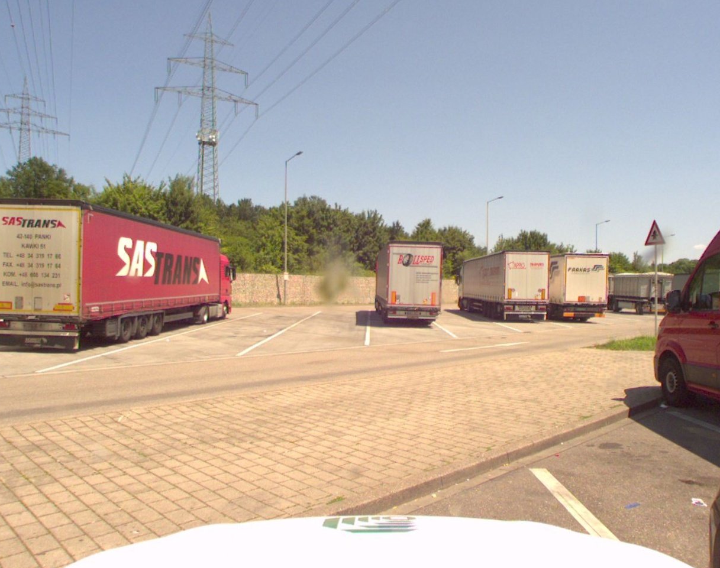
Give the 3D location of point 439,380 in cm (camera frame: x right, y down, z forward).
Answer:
(134, 160, 959)

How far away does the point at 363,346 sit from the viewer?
1856 centimetres

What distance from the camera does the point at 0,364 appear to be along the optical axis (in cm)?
1322

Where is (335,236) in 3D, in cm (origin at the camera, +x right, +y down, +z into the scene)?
(-249, -472, 5782)

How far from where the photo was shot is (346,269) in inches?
2284

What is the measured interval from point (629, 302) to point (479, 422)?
4664 centimetres

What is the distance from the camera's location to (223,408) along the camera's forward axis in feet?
23.6

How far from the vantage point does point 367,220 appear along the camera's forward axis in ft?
201

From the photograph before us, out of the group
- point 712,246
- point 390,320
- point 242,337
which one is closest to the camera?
point 712,246

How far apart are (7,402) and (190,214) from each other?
39531 millimetres

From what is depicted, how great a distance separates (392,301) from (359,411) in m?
19.9

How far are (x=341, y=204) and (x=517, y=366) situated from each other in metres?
51.9

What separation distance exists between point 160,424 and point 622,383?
23.3ft

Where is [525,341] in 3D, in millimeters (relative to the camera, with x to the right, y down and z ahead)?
(5720, 1969, 19825)

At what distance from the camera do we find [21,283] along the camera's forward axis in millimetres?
15067

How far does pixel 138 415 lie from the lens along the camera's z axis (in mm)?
6706

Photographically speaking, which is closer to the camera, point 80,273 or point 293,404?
point 293,404

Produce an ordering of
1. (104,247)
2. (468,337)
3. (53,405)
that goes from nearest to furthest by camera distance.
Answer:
(53,405), (104,247), (468,337)

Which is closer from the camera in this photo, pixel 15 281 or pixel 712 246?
pixel 712 246

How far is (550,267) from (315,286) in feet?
81.2

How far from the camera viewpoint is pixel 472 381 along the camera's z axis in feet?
30.9

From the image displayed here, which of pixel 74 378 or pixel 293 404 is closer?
pixel 293 404

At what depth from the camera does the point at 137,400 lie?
8413 mm
